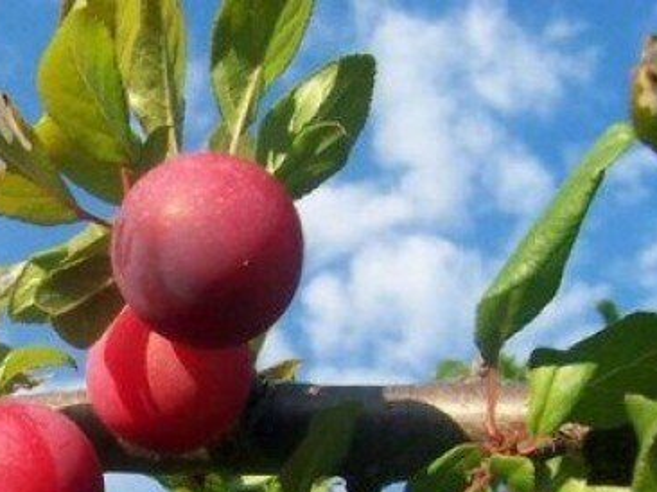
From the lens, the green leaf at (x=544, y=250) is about 19.2 inches away.
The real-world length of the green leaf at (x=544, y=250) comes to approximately 2.2 inches.
